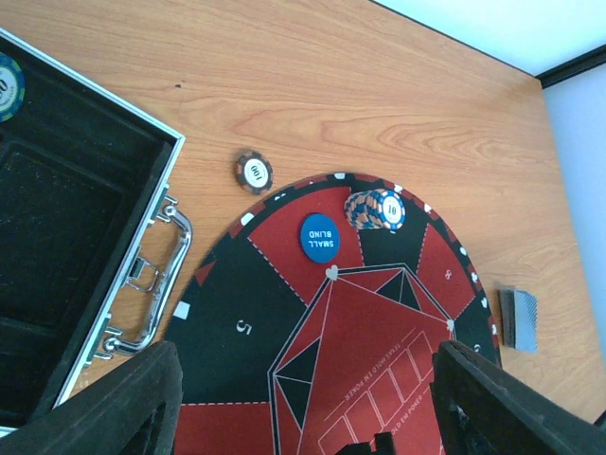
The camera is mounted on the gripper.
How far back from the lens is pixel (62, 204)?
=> approximately 24.2 centimetres
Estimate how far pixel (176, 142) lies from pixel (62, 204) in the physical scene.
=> approximately 8.6 centimetres
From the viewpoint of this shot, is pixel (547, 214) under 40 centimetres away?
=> no
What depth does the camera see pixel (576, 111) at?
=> approximately 82.6 centimetres
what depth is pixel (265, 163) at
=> approximately 34.3 centimetres
